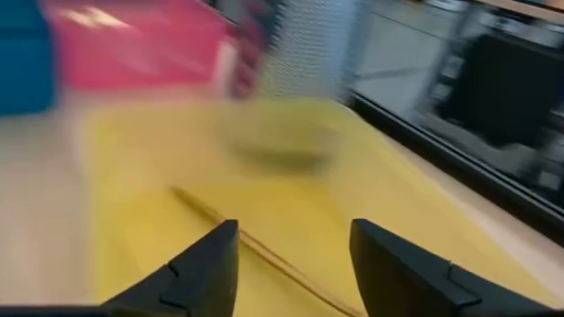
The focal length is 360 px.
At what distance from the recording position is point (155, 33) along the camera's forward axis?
363 millimetres

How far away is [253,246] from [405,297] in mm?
169

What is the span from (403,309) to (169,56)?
0.377 meters

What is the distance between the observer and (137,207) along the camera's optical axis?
0.805ft

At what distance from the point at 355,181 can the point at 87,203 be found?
0.656ft

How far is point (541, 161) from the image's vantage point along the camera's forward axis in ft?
5.908

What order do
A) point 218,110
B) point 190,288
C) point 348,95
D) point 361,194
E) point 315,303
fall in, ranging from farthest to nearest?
point 348,95, point 361,194, point 218,110, point 315,303, point 190,288

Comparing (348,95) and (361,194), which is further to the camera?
(348,95)

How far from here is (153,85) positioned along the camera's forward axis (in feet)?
1.316

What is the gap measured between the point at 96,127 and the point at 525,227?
0.353 m

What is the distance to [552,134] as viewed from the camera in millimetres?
1724

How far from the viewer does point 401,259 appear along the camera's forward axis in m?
0.078

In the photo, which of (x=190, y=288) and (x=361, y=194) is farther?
(x=361, y=194)

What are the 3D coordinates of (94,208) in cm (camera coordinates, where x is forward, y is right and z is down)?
(23.7, -12.9, 3.4)

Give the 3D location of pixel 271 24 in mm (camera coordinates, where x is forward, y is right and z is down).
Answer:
(268, -8, -99)

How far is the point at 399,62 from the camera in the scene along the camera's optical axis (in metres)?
2.936

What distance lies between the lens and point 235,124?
0.266 meters

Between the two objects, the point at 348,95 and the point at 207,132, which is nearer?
the point at 207,132

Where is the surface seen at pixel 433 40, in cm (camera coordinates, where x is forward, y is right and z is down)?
(347.8, 141.1, -110.6)

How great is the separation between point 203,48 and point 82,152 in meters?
0.189

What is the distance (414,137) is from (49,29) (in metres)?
0.363

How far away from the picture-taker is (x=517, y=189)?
335mm

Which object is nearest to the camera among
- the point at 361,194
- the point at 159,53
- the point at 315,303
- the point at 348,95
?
the point at 315,303
